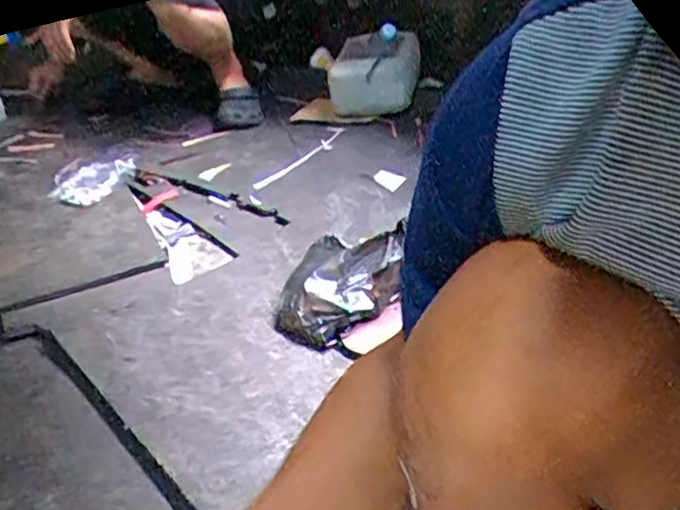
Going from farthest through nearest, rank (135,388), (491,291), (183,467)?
(135,388) > (183,467) > (491,291)

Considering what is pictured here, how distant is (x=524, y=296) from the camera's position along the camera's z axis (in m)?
0.24

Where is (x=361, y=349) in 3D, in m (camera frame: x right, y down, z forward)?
(0.030, 0.130, 0.909)

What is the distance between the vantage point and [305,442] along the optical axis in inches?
16.06

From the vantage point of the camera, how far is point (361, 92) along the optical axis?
53.11 inches

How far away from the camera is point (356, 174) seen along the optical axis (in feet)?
3.89

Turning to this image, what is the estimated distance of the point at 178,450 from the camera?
2.473 ft

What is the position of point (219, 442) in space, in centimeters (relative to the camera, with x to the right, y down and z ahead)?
(-14.0, 21.8, 77.5)

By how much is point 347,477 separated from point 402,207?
81.2 centimetres

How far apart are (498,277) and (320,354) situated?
25.78 inches

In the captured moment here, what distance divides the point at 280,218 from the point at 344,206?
109 mm

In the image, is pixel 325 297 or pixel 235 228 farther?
pixel 235 228

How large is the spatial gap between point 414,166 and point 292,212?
27.5 centimetres

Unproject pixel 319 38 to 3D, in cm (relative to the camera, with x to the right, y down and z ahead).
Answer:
(-5.6, -58.2, 178.9)

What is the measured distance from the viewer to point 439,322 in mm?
271

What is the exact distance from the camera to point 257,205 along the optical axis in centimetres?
115.9

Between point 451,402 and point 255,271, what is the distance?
800 millimetres

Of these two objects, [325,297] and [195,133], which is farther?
[195,133]

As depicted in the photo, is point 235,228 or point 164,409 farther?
point 235,228

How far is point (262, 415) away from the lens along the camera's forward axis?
2.682 feet

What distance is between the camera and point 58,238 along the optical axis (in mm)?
1135

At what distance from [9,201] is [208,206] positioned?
404mm

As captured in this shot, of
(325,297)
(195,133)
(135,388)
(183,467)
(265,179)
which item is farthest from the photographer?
(195,133)
